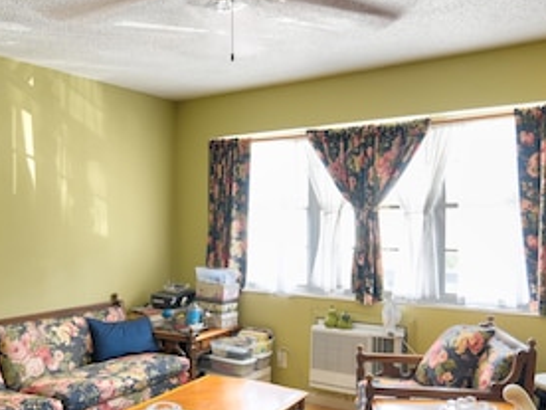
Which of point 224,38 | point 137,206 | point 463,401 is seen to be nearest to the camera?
point 463,401

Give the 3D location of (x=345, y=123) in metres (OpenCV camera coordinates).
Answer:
(0.57, -0.64, 4.39)

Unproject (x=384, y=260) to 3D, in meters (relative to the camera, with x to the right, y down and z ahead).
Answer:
(0.87, 0.45, 4.27)

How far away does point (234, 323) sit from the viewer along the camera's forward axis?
473 centimetres

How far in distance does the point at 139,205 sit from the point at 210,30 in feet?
6.88

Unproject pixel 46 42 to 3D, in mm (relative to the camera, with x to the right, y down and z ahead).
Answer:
(-1459, -1032, 3494)

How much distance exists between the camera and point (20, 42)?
138 inches

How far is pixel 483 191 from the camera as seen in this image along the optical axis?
3935mm

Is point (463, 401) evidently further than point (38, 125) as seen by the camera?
No

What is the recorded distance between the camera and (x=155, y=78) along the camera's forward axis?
4435 mm

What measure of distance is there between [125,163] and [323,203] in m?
1.77

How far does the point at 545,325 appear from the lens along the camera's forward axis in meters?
3.54

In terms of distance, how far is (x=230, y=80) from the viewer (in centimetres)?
453

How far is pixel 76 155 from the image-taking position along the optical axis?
4335 mm

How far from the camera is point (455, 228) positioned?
4033mm

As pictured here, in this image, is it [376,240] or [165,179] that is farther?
[165,179]

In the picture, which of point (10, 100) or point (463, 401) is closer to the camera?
point (463, 401)

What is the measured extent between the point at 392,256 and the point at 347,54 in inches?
61.5

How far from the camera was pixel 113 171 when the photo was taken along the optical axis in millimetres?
4656

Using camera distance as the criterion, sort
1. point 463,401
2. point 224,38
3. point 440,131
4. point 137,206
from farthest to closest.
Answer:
point 137,206
point 440,131
point 224,38
point 463,401

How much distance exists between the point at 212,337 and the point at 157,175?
1648 mm

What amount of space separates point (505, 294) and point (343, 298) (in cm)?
122

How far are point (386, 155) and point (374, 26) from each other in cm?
120
